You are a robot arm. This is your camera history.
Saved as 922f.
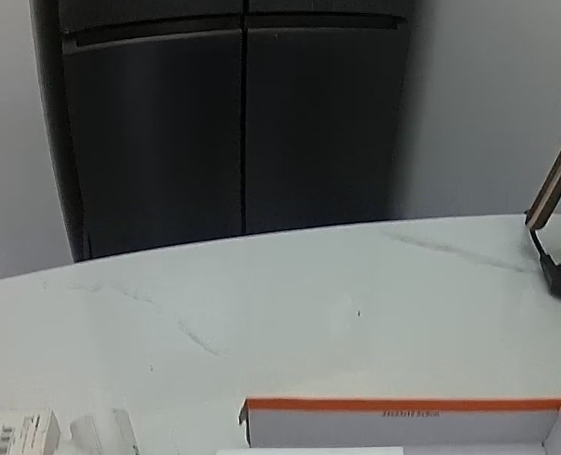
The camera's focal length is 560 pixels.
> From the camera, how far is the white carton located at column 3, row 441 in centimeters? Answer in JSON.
{"value_cm": 32.9}
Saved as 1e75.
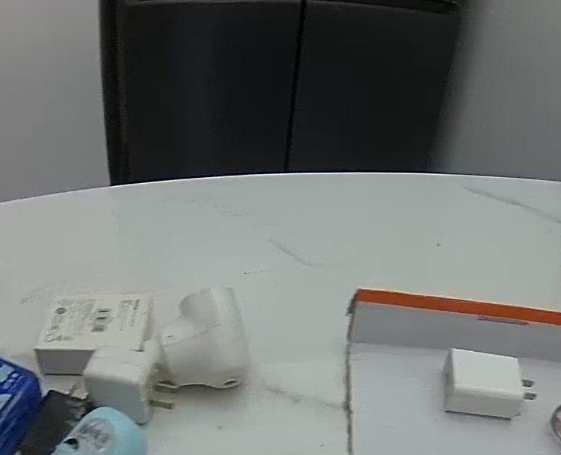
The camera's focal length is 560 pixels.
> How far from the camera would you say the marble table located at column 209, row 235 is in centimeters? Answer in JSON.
{"value_cm": 49.3}
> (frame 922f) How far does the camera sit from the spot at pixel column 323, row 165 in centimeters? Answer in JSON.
{"value_cm": 141.1}
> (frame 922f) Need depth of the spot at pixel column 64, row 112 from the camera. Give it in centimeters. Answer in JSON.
{"value_cm": 121.0}
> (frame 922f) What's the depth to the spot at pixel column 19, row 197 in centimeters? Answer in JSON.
{"value_cm": 119.3}
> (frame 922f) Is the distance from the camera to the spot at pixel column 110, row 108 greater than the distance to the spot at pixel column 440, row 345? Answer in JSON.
{"value": true}
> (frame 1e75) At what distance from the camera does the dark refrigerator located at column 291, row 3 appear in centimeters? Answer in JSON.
{"value_cm": 119.2}
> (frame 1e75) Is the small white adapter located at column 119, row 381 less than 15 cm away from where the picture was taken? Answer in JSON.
{"value": false}
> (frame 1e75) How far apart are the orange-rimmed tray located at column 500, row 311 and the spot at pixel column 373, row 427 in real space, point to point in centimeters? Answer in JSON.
{"value_cm": 12.3}
